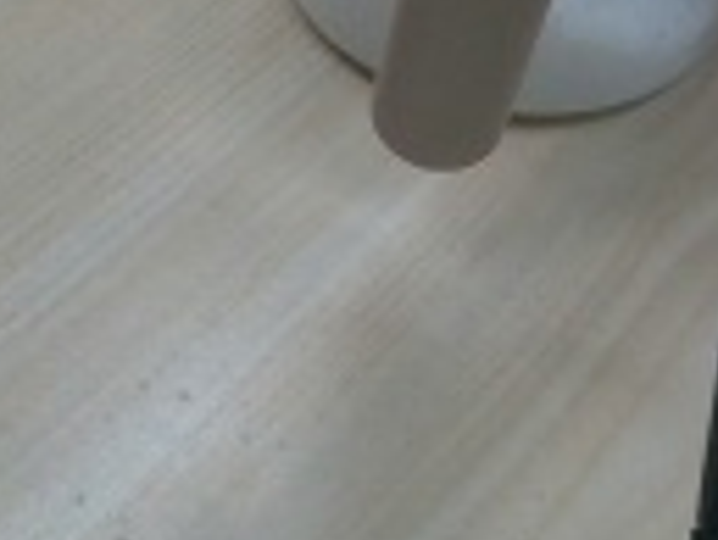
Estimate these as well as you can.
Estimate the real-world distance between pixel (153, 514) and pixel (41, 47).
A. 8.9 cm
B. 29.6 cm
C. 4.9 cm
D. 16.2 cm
A
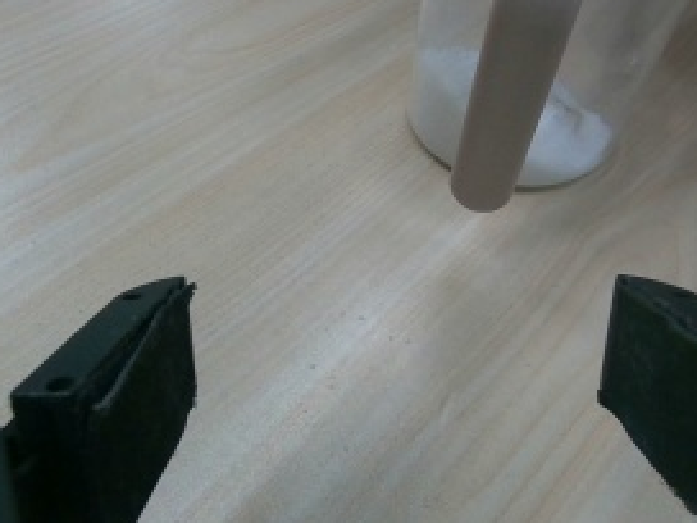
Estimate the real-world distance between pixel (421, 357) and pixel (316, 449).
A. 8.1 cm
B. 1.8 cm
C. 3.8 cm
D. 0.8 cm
C
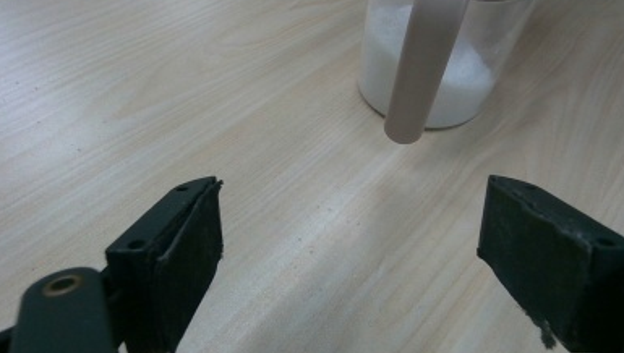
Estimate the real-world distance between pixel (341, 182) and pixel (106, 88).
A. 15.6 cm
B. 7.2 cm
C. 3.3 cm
A
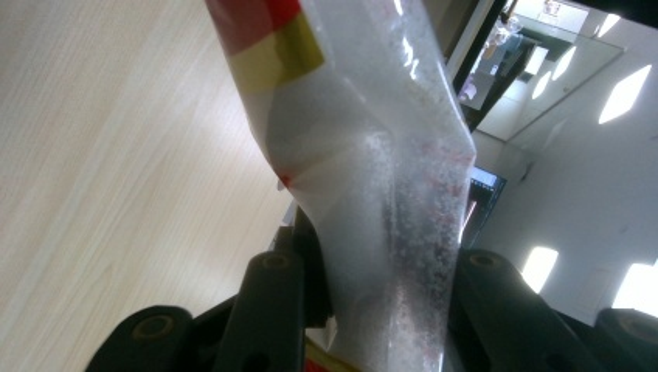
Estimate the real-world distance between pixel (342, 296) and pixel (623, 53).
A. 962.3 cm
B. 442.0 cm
B
